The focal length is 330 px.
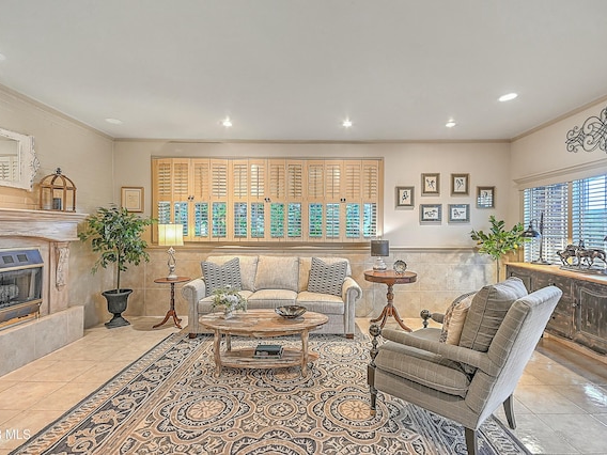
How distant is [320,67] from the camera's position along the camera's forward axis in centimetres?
281

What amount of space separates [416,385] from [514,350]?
0.64 metres

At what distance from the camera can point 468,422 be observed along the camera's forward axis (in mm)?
1876

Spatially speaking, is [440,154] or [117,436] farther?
[440,154]

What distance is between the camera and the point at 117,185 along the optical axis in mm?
5341

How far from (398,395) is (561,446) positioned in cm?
106

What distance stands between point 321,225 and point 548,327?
3.16 m

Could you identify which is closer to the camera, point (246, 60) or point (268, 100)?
point (246, 60)

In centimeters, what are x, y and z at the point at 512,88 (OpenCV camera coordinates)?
(205, -136, 313)

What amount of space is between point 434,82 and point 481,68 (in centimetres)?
41

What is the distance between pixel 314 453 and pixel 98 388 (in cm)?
202

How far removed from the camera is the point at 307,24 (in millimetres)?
2210

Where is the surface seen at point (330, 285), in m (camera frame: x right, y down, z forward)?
(0.38, 0.80, 4.51)

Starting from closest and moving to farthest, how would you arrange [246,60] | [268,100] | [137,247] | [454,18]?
1. [454,18]
2. [246,60]
3. [268,100]
4. [137,247]

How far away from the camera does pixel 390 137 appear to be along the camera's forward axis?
16.3 feet

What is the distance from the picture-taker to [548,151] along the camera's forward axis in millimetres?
4156

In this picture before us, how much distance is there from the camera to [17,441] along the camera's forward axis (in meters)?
2.19

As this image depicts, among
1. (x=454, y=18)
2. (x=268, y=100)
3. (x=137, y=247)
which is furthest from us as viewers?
(x=137, y=247)

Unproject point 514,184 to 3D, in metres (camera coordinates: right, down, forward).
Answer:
(3.26, -0.67, 4.94)

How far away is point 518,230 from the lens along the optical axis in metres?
4.50

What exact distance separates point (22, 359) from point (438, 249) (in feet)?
17.3

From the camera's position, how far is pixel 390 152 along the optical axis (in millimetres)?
5166
